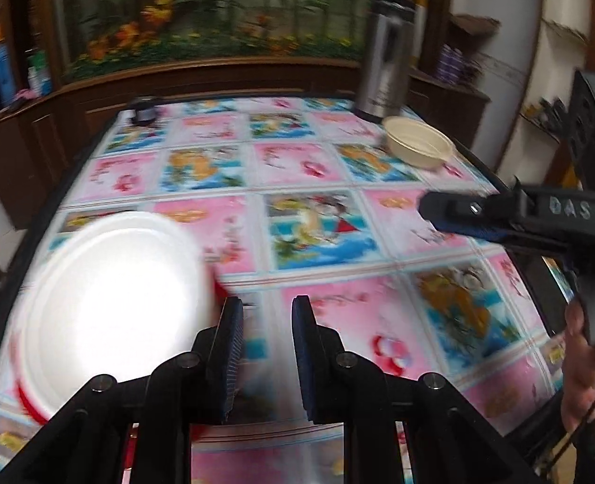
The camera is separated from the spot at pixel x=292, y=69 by 121.0 centimetres.
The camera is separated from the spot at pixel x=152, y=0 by 83.7 centimetres.
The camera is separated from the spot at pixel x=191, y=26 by 101.4 centimetres.
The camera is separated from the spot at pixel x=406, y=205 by 40.6 centimetres.
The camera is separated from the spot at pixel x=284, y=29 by 113.8 centimetres.
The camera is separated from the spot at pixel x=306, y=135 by 53.4 centimetres.
